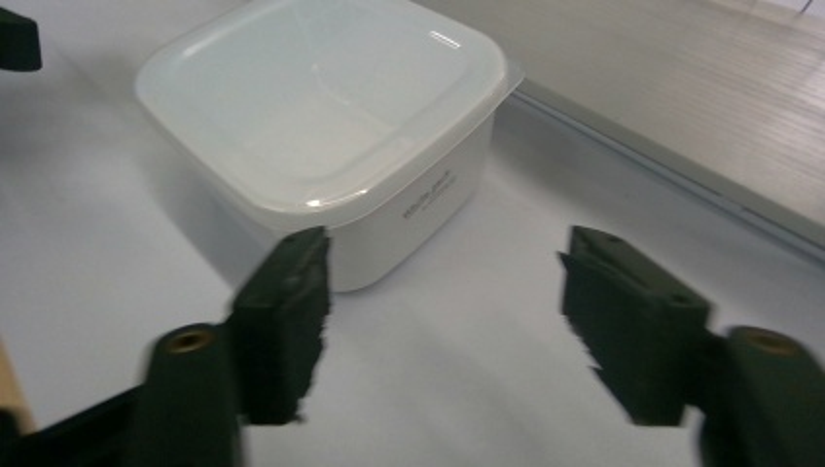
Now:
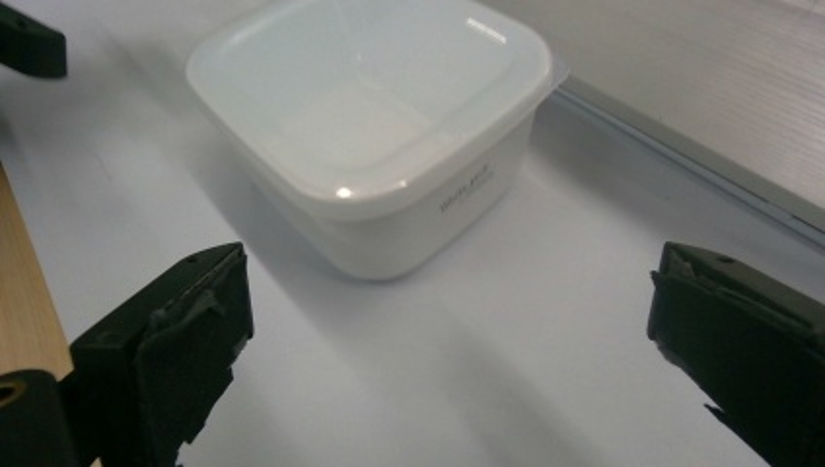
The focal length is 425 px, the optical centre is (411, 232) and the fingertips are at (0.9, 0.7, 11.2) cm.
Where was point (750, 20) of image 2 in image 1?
[693, 23]
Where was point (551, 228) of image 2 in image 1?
[516, 231]
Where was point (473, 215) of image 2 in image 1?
[439, 220]
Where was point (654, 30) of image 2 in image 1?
[606, 34]
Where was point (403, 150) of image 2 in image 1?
[363, 158]
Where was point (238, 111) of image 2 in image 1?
[190, 126]
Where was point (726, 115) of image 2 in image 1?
[678, 114]
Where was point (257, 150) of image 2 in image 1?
[211, 165]
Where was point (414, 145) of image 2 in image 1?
[373, 152]
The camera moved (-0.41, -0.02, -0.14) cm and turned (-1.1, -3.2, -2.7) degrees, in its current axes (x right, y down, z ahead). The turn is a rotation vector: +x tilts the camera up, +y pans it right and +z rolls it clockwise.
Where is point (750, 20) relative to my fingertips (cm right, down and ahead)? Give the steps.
In image 1: (693, 23)
Lens distortion: small
Corrected for the turn = (693, 23) rotated by (1.1, 3.2, 2.7) degrees = (742, 19)
Shift in x = 742 - 750 = -8 px, too small to triangulate
Depth ~ 23.4 cm
Right of the camera ~ 18.8 cm
Down from the camera ~ -11.8 cm
From the fingertips = (right, down, depth) - fingertips = (18.8, -11.8, 23.4) - (0.9, 0.7, 11.2) = (17.9, -12.5, 12.2) cm
Between the fingers? no
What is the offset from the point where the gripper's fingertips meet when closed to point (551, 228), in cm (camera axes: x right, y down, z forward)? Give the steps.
In image 1: (516, 231)
Lens distortion: small
Corrected for the turn = (516, 231) rotated by (1.1, 3.2, 2.7) degrees = (542, 228)
Shift in x = 542 - 551 = -9 px, too small to triangulate
Depth ~ 18.7 cm
Right of the camera = (x - centre x) * depth / focal length = (551 - 411) * 18.7 / 425 = 6.2 cm
Down from the camera = (y - centre y) * depth / focal length = (228 - 232) * 18.7 / 425 = -0.2 cm
From the fingertips = (right, down, depth) - fingertips = (6.2, -0.2, 18.7) - (0.9, 0.7, 11.2) = (5.3, -0.9, 7.5) cm
Between the fingers? no
